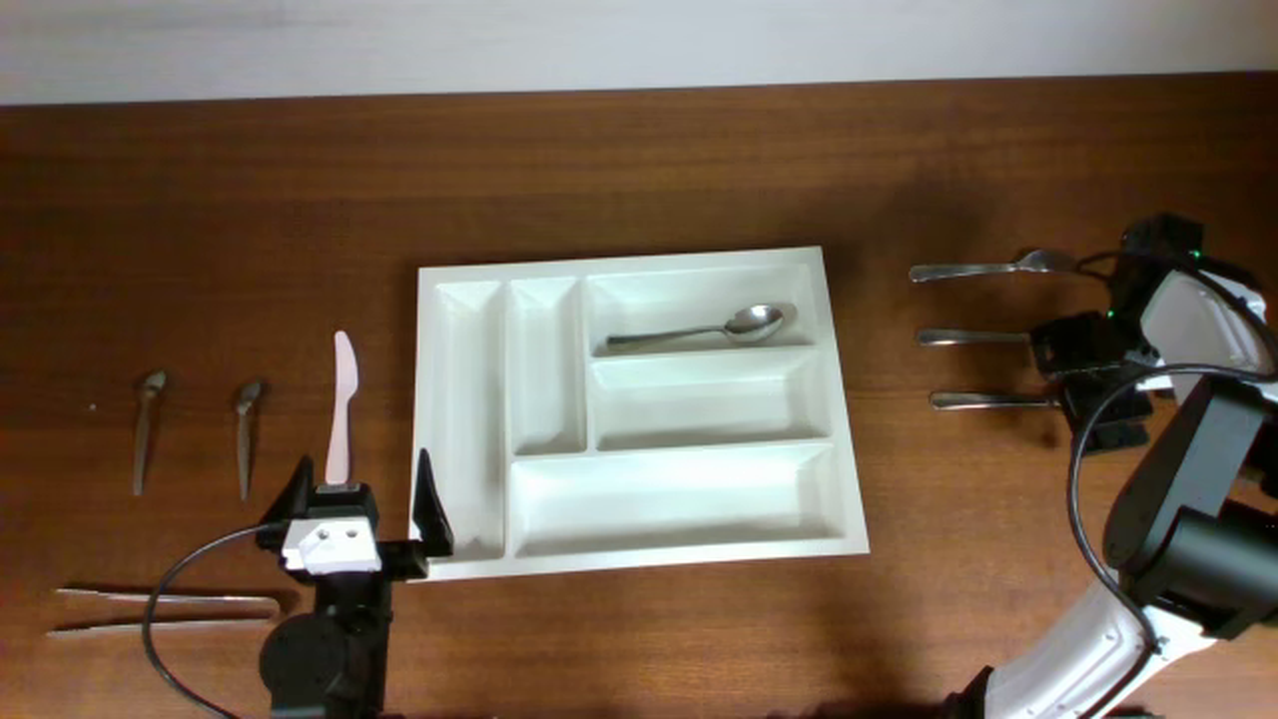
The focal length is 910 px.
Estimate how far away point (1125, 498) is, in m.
0.56
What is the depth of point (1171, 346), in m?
0.63
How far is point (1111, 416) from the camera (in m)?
0.82
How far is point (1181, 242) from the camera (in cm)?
75.4
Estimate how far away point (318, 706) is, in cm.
57.9
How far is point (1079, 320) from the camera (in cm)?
88.7
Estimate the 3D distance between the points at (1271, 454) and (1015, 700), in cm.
24.8
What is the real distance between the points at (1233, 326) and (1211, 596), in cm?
18.3
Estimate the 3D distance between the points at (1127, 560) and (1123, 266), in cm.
29.2
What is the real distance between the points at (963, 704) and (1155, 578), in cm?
24.4
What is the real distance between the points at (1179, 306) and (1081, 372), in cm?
18.7
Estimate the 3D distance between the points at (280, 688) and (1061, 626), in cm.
52.4
